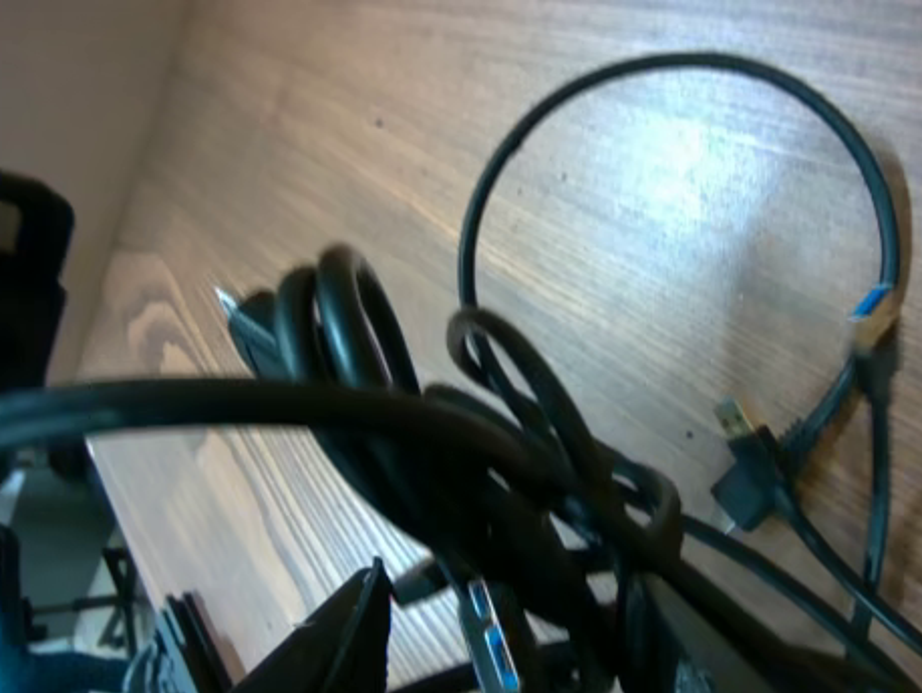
How far in front of the end effector tip, along its axis, is the plug at (743, 490)? (Unit: centimetres) Round it.
13
Is the gripper more to the left than the plug at (743, 490) is? True or false?
True
